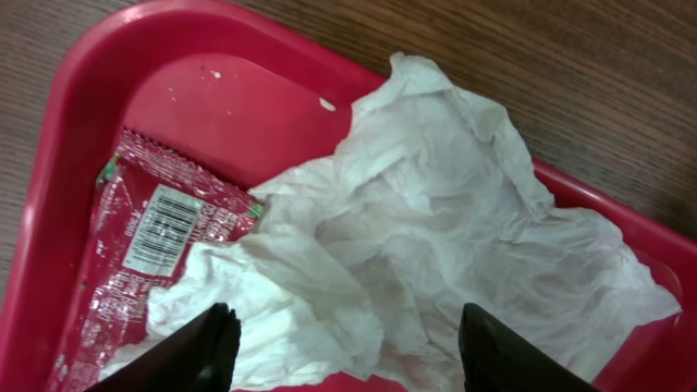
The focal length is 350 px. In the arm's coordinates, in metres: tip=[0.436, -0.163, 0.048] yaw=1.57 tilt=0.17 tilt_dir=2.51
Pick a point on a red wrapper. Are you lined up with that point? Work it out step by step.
Red wrapper: at (168, 207)
Where the gripper would land: (335, 248)
Gap right in the picture ≈ -0.060 m
Gap up in the picture ≈ 0.018 m
Picture right, in the arm's axes = (cos(yaw), sin(yaw)) = (cos(1.57), sin(1.57)) = (0.001, 1.000)
Picture up, in the arm's axes = (-sin(yaw), cos(yaw)) = (-1.000, 0.001)
Move = gap right × picture right + gap up × picture up = -0.060 × (0.001, 1.000) + 0.018 × (-1.000, 0.001) = (-0.018, -0.060) m
Goal = tip + move = (0.436, -0.163) + (-0.018, -0.060) = (0.418, -0.223) m
Length of the move = √((-0.018)² + (-0.060)²) = 0.063 m
Lined up (within 0.02 m)? 0.063 ≥ 0.02, so no
